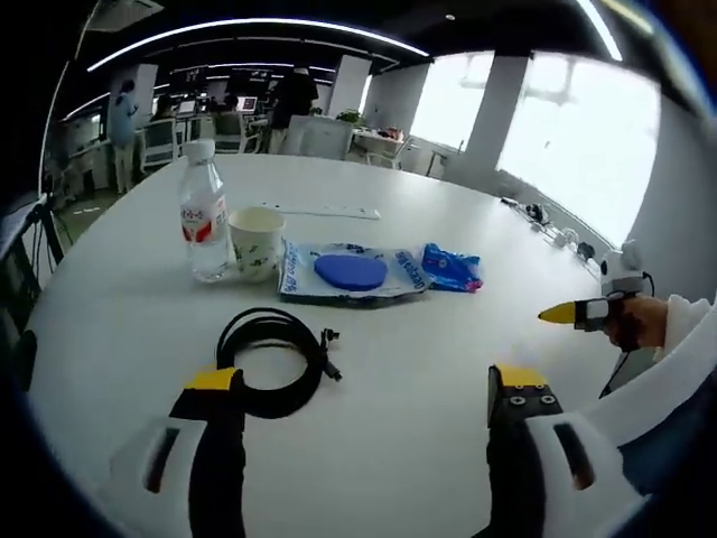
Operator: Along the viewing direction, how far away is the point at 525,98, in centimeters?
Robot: 171.5cm.
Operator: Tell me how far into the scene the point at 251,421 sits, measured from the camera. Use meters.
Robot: 0.153m.
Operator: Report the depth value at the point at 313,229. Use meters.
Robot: 0.440m.
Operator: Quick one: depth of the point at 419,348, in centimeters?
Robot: 26.7cm.
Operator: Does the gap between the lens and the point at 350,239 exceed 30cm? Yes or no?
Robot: Yes.
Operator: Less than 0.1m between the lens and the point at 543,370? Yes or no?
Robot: No.
